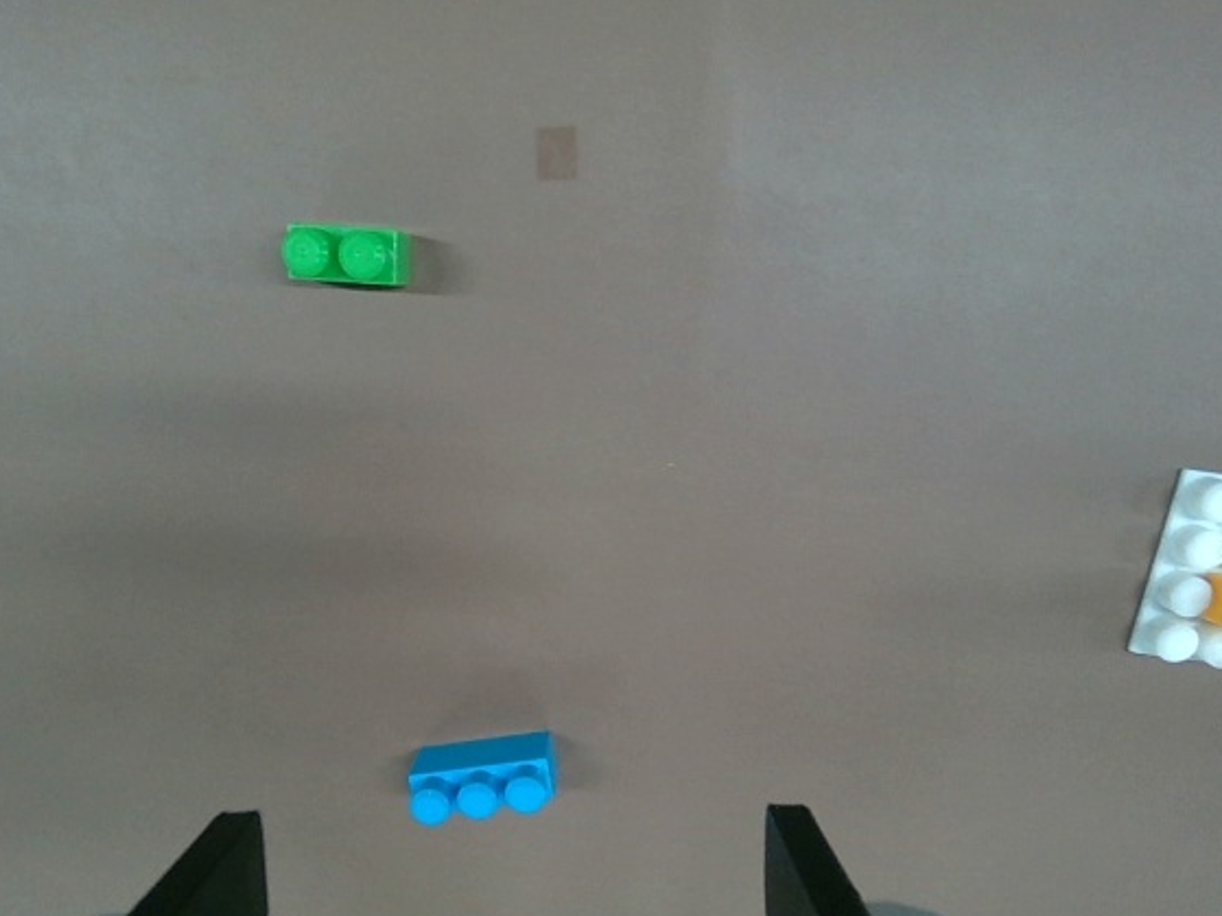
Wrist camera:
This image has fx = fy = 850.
[request] Quick one: depth of the block located at (x=482, y=777)?
[A] 56.2 cm
[B] 21.7 cm
[C] 90.5 cm
[D] 34.9 cm
[reply] A
[request] length the block located at (x=482, y=777) please
[A] 20.7 cm
[B] 9.9 cm
[C] 14.3 cm
[D] 6.8 cm
[reply] B
[request] Jaw opening for the block located at (x=482, y=777)?
[A] 3.7 cm
[B] 5.4 cm
[reply] B
